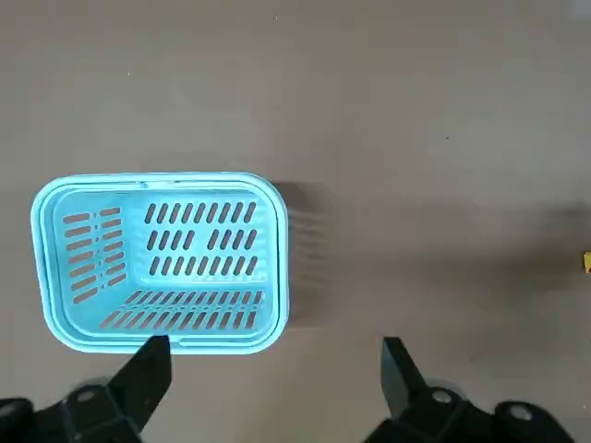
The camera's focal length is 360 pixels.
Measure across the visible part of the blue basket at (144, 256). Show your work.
True span: about 32.2 cm
Edges: (37, 266), (286, 262)
Apparent span = sqrt((286 - 37)^2 + (266 - 262)^2) = 249 px
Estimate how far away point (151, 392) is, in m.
0.12
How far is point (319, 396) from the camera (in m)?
0.67
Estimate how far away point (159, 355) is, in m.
0.13
